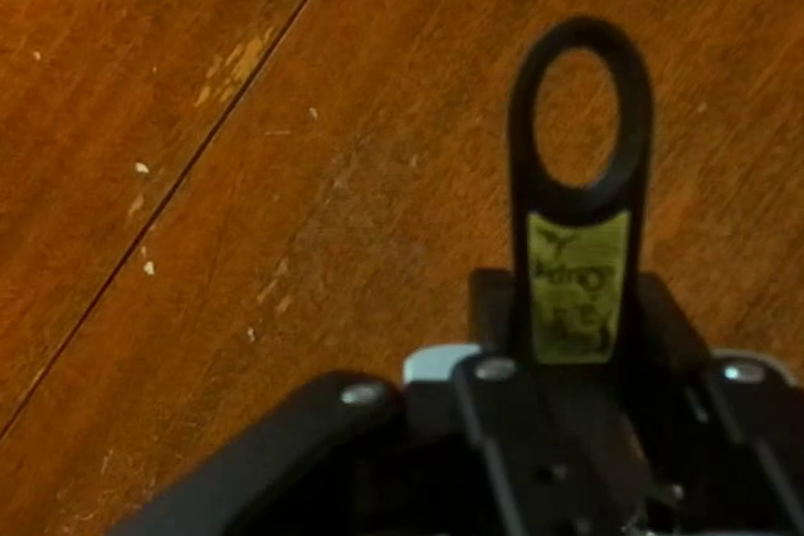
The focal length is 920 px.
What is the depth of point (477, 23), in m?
0.341
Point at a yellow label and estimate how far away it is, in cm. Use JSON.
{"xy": [573, 253], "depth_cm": 14.9}
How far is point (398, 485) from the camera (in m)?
0.120
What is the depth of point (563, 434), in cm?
10.5
